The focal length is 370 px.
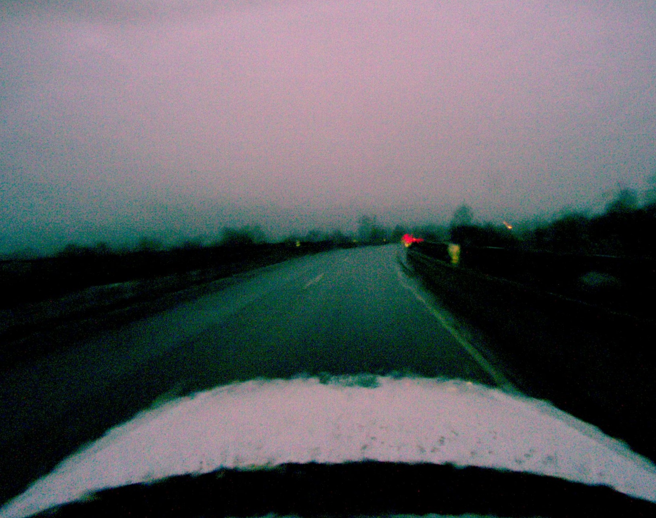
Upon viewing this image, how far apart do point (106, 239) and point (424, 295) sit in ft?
27.1

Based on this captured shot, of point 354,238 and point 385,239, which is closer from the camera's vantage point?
point 354,238

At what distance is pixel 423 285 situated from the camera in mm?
11455

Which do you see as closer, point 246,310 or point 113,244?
point 246,310

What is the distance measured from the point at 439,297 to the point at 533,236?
34.5m

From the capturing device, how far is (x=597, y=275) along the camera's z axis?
5827 mm

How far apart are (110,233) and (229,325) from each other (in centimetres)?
530

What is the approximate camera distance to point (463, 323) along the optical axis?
34.0 feet

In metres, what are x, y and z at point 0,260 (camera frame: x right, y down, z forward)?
(-6.67, 0.03, 7.95)

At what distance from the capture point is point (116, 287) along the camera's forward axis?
989cm

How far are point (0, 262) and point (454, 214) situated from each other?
34.8 ft

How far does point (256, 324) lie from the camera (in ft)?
22.1

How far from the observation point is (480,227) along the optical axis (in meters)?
10.1

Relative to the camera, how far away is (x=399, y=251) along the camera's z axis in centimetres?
2888

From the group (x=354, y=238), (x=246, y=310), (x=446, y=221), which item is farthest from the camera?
(x=354, y=238)

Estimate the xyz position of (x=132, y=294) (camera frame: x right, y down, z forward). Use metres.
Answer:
(-5.09, 0.90, 10.03)

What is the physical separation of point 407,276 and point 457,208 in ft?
15.6

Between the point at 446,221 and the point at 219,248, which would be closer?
the point at 446,221

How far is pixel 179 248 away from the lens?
1525 centimetres

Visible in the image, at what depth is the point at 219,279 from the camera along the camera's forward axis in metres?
13.7

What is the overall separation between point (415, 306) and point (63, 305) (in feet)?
25.2

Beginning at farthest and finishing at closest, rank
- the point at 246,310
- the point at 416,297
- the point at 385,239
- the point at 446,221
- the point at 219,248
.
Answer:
the point at 385,239 → the point at 219,248 → the point at 446,221 → the point at 416,297 → the point at 246,310

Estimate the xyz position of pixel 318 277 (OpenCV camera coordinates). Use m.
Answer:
(-0.35, 0.67, 14.26)
